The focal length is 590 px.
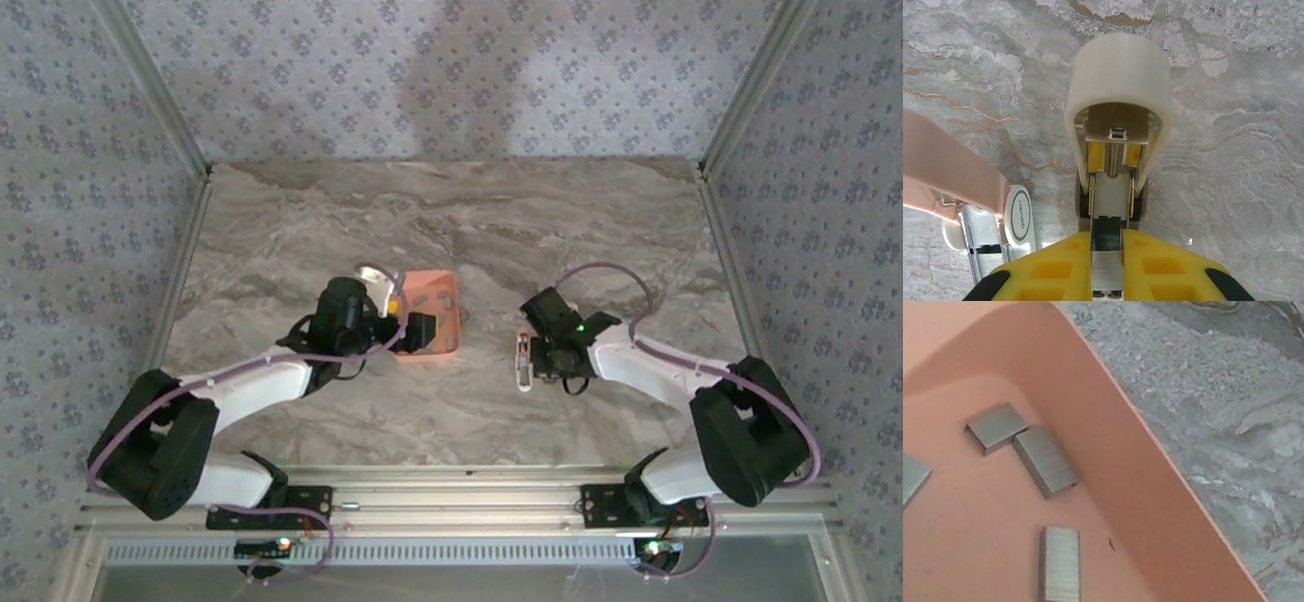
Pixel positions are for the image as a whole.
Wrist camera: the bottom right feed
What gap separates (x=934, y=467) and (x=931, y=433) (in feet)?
0.043

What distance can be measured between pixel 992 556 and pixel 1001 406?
0.056m

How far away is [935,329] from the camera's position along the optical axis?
19.6 cm

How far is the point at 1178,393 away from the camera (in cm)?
26.3

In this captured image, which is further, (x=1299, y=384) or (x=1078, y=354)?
(x=1299, y=384)

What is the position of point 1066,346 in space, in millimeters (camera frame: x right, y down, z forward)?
(-13, -36, 204)

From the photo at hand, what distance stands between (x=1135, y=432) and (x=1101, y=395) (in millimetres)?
18

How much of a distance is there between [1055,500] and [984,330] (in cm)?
6.5

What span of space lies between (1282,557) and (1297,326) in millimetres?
138

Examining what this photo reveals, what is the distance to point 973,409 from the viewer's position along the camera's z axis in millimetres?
220

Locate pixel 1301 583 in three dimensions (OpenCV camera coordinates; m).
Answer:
(0.080, 0.053, 0.237)

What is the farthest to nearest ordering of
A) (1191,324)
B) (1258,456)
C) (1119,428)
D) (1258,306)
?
(1258,306) → (1191,324) → (1258,456) → (1119,428)

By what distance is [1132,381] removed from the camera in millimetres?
257

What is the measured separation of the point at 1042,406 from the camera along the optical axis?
0.738 ft

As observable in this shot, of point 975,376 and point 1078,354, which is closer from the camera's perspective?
point 1078,354

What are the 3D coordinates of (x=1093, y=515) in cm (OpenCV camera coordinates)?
(-0.4, 2.3, 21.7)

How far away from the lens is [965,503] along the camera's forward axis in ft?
0.664

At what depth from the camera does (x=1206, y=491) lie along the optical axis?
24.2cm

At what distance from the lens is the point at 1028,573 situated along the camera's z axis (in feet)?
0.650

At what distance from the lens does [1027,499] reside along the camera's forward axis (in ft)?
0.692

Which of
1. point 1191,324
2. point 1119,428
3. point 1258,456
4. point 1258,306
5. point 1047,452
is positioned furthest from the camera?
point 1258,306

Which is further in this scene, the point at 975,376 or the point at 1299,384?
the point at 1299,384

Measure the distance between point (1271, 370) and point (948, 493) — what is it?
171mm
